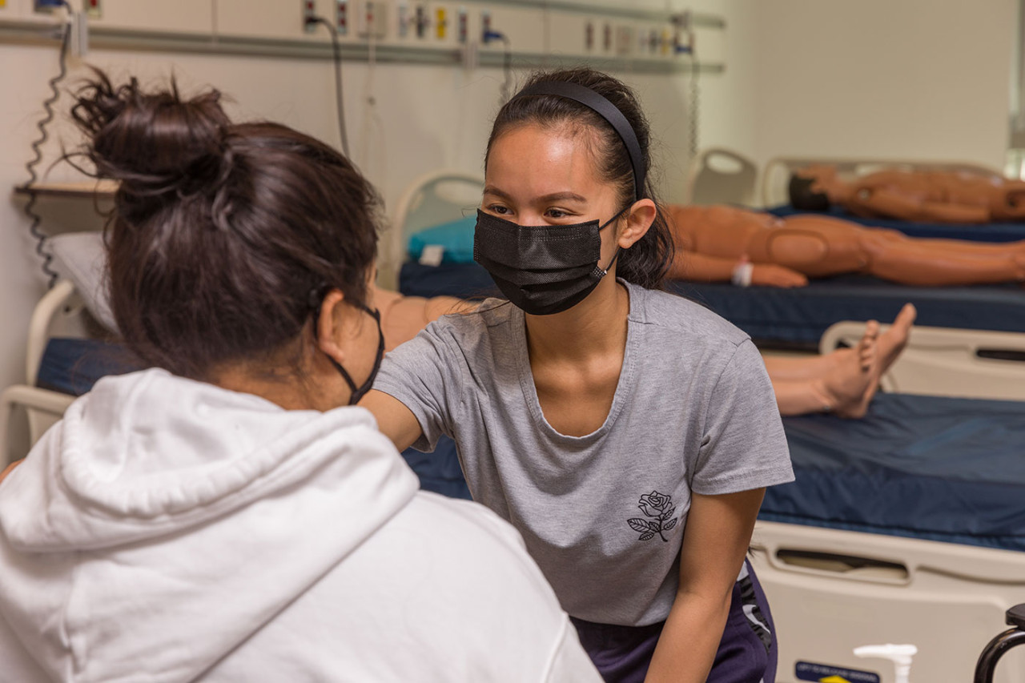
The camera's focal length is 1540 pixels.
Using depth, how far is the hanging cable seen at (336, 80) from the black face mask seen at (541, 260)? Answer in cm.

205.8 cm

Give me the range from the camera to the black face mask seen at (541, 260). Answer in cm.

145.3 cm

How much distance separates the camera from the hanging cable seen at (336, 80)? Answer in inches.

134.0 in

